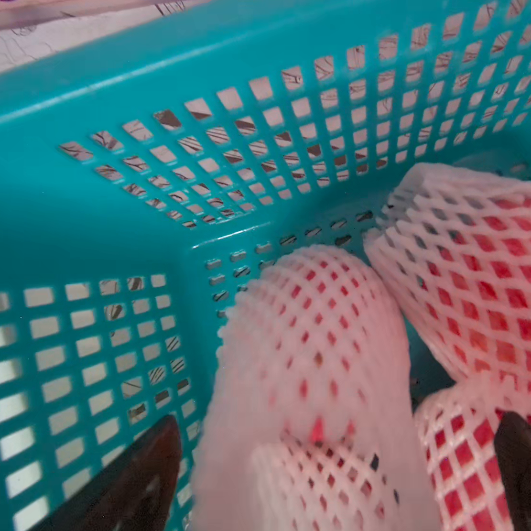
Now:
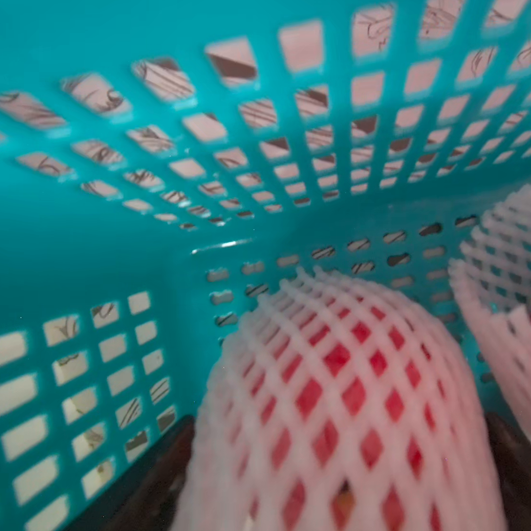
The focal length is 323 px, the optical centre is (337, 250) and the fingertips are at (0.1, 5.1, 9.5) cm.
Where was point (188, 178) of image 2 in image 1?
[186, 181]
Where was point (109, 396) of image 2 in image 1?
[144, 360]
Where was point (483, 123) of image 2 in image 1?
[365, 132]
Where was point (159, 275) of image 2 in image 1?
[171, 264]
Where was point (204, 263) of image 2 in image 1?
[202, 255]
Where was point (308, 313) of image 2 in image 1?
[276, 274]
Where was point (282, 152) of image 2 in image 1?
[239, 160]
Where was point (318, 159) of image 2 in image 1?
[264, 164]
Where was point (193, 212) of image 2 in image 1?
[192, 210]
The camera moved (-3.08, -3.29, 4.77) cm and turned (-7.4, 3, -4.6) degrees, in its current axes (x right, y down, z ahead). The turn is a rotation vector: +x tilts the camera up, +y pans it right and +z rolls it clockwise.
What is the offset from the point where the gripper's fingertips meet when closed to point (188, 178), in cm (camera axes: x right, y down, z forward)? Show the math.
In image 1: (186, 181)
Lens distortion: small
Corrected for the turn = (186, 181) rotated by (7.4, -3, 4.6) degrees = (166, 120)
Disparity in y = 120 - 178 = -58 px
Pixels from centre = 120 - 250 = -130 px
Depth = (focal length × move down - pixels from centre × move ahead) / disparity = (323 × (-3.29) - (-130) × 4.77) / (-58) = (-1062.67 - (-620.1)) / (-58) = -442.57 / (-58) = 7.6 cm
Right of the camera = (x - centre x) × depth / focal length = (188 - 337) × 7.6 / 323 = -3.5 cm
Down from the camera = (y - centre y) × depth / focal length = (178 - 250) × 7.6 / 323 = -1.7 cm
From the fingertips = (right, down, depth) - fingertips = (-3.5, -1.7, 7.6) - (0.1, 5.1, 9.5) = (-3.6, -6.8, -1.9) cm
Would the fingertips close on that exact spot? no
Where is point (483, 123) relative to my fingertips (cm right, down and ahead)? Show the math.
In image 1: (365, 132)
Lens distortion: small
Corrected for the turn = (365, 132) rotated by (7.4, -3, 4.6) degrees = (361, 85)
Disparity in x = 361 - 483 = -122 px
Pixels from centre = 361 - 337 = 24 px
Depth = (focal length × move right - pixels from centre × move ahead) / disparity = (323 × (-3.08) - 24 × 4.77) / (-122) = (-994.84 - 114.48) / (-122) = -1109.32 / (-122) = 9.1 cm
Right of the camera ≈ 4.1 cm
Down from the camera ≈ -3.3 cm
From the fingertips = (right, down, depth) - fingertips = (4.1, -3.3, 9.1) - (0.1, 5.1, 9.5) = (4.0, -8.4, -0.4) cm
Would the fingertips close on that exact spot? no
